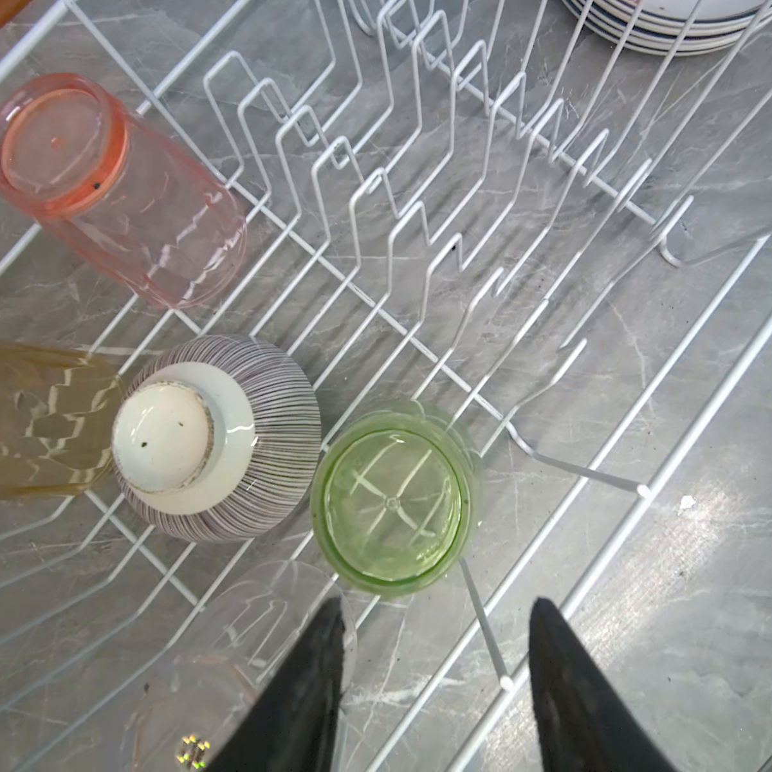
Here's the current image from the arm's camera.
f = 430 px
If a pan meant to centre the pink tumbler went the right way but far too far, which edge of the view would the pink tumbler drift toward, left or right?
Answer:
right
If the camera image were accidentally flipped horizontally once, which side of the gripper would the pink tumbler be on, left or right?
Answer:
right
